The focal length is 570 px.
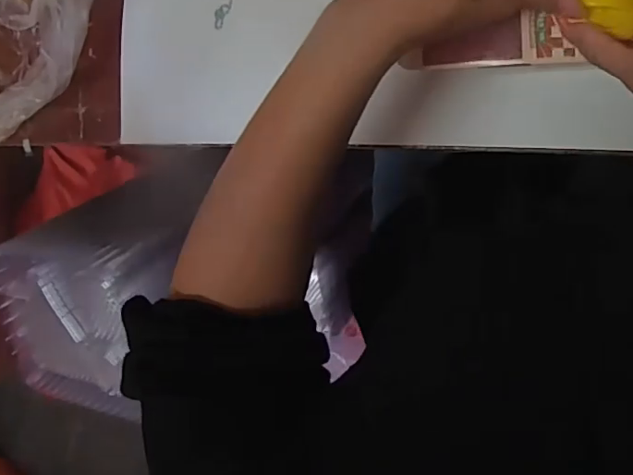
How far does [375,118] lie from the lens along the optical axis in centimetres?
39.3

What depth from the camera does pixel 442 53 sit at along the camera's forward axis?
317 millimetres

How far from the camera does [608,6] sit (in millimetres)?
262

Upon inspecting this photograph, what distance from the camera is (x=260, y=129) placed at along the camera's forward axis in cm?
28.0
